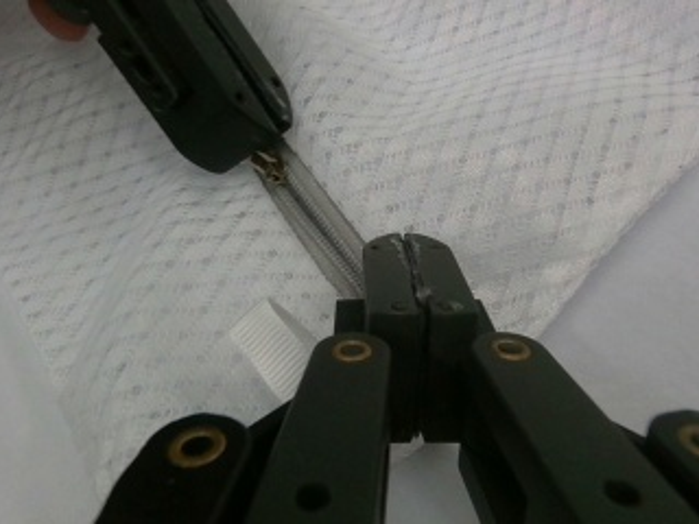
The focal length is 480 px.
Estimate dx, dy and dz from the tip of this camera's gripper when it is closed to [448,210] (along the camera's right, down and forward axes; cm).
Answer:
(1.1, -2.0, 1.0)

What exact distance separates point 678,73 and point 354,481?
14.3 cm

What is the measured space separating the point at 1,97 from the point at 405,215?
142 millimetres

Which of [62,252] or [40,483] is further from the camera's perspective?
[62,252]

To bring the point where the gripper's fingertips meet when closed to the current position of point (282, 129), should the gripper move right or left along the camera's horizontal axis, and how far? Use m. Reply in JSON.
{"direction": "left", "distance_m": 0.032}

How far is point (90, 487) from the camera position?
4.28 inches

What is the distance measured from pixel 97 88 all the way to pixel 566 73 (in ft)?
0.474

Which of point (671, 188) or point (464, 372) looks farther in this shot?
point (671, 188)

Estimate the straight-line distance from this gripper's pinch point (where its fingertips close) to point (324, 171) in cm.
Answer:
4.4

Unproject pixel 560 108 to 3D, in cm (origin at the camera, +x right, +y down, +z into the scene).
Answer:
(5.9, -4.3, 12.9)

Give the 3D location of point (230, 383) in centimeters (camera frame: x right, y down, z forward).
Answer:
(-2.4, 2.4, 9.7)

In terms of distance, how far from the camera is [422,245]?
0.094 meters

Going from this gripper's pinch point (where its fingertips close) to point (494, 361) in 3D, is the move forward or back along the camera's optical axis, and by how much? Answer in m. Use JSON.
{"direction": "back", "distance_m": 0.046}

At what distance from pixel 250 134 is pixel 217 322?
4.5 centimetres

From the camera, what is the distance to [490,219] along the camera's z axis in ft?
0.390

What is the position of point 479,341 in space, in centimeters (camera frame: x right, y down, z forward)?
(2.0, 1.2, 7.0)

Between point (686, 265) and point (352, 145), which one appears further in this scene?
point (352, 145)

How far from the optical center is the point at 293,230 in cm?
12.6

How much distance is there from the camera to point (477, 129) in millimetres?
131

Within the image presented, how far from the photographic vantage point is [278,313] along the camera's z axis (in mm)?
100

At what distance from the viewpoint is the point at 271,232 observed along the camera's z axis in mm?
127

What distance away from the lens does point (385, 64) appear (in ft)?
0.482

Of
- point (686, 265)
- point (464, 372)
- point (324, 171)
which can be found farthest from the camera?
point (324, 171)

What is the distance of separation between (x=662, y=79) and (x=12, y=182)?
0.195 m

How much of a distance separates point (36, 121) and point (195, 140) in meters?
0.075

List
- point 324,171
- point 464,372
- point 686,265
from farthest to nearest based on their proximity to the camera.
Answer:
point 324,171, point 686,265, point 464,372

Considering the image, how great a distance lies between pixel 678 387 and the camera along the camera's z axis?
3.80 inches
